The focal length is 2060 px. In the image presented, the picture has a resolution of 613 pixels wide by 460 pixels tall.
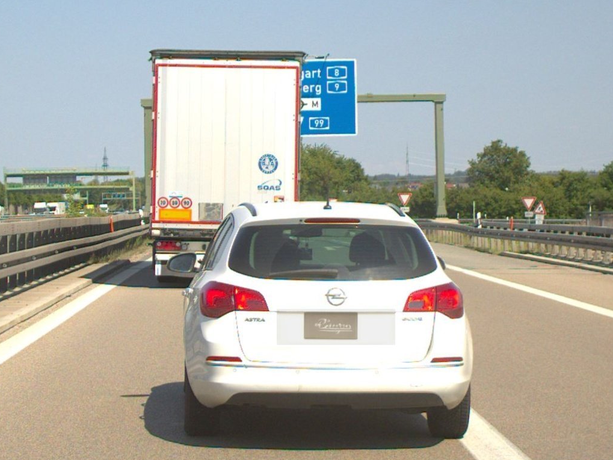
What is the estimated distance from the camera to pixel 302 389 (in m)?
11.3

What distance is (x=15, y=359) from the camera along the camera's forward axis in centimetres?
1906

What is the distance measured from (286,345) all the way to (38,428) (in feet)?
8.69

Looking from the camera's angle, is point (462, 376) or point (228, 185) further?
point (228, 185)

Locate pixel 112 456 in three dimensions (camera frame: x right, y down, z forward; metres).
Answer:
(-1.14, 1.32, 12.03)

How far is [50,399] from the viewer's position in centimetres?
1531

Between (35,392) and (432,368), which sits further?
(35,392)

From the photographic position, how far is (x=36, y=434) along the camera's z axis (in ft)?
42.6

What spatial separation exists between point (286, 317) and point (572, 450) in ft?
7.52

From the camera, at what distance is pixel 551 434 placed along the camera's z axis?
13.5 m

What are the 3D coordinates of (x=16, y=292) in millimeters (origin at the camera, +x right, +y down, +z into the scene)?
(-4226, 902, 29882)

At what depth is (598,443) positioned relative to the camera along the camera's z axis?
42.8 ft

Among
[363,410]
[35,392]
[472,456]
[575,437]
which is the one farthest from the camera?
[35,392]

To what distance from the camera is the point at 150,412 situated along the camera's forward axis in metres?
14.4

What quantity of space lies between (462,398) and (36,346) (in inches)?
391

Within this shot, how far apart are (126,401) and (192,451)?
10.3ft

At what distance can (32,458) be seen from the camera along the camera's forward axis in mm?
11912

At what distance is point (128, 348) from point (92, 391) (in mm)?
4290

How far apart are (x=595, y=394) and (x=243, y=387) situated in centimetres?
561

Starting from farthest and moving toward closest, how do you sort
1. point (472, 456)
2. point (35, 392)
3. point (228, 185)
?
1. point (228, 185)
2. point (35, 392)
3. point (472, 456)

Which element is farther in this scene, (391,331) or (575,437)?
(575,437)

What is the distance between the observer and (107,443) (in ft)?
41.4

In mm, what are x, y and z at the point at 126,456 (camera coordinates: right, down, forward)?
(-1055, 1319, 12064)
